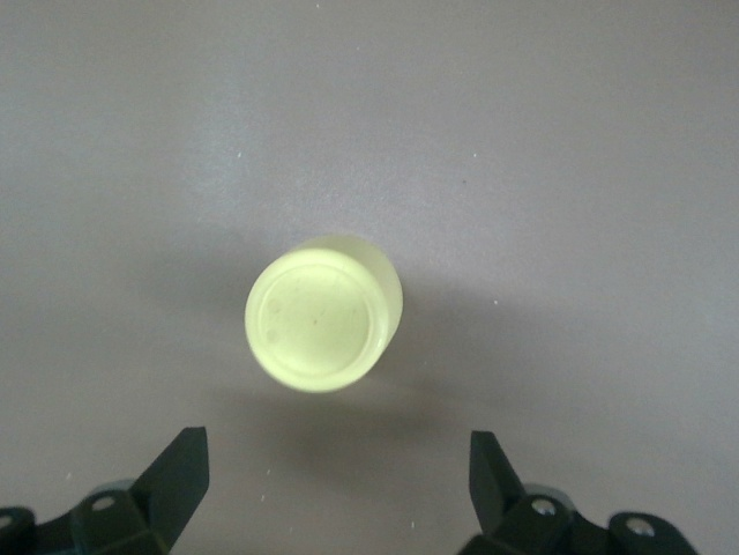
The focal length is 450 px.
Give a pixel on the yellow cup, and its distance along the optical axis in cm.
325,313, 17 cm

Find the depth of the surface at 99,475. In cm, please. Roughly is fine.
26 cm

